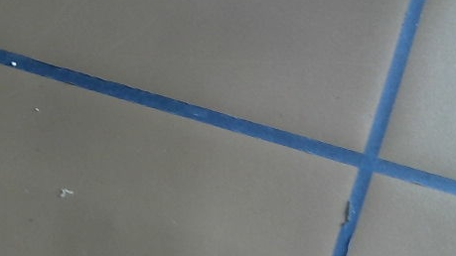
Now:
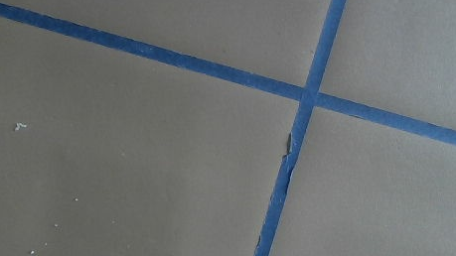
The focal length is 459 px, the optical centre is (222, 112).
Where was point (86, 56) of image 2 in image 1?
[138, 119]
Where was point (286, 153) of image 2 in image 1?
[344, 221]
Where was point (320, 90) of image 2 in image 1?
[379, 156]
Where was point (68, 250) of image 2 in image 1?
out of view
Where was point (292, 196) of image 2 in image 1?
out of view
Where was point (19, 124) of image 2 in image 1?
[65, 190]
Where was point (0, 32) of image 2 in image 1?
[48, 94]
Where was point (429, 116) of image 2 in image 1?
out of view
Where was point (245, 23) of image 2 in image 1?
[303, 87]
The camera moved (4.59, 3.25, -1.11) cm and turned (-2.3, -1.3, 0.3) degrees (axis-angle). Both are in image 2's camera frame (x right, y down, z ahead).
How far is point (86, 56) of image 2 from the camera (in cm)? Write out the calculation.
In image 1: (138, 119)
Lens distortion: small
Without the rotation = (138, 119) rotated by (2.3, 1.3, -0.3) degrees = (149, 101)
Shift in x = 149 - 86 = 63 px
Pixels from centre = 149 - 222 = -73 px
Depth = (focal length * move right - pixels from centre * move ahead) / shift = (459 * 4.59 - (-73) * (-1.11)) / 63 = (2106.81 - 81.03) / 63 = 2025.78 / 63 = 32.2 cm
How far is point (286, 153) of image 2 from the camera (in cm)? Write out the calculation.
In image 1: (344, 221)
Lens distortion: small
Without the rotation = (344, 221) rotated by (2.3, 1.3, -0.3) degrees = (355, 202)
Shift in x = 355 - 286 = 69 px
Pixels from centre = 355 - 222 = 133 px
Depth = (focal length * move right - pixels from centre * move ahead) / shift = (459 * 4.59 - 133 * (-1.11)) / 69 = (2106.81 - (-147.63)) / 69 = 2254.44 / 69 = 32.7 cm
